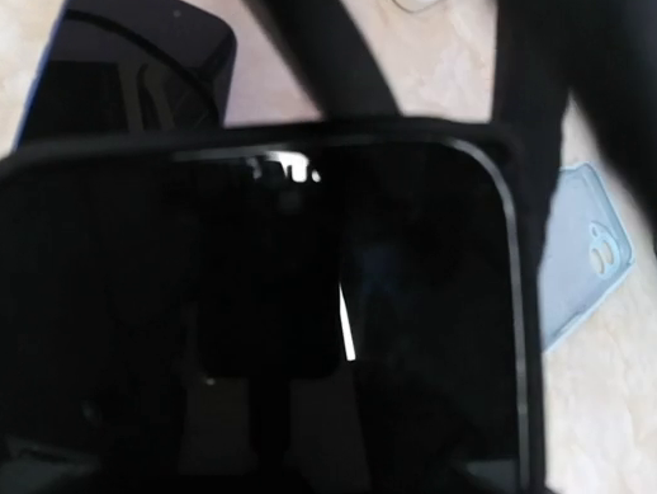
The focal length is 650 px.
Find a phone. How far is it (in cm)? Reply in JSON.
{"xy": [136, 61], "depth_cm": 23.2}
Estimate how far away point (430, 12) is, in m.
0.360
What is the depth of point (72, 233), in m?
0.077
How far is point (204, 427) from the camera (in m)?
0.075
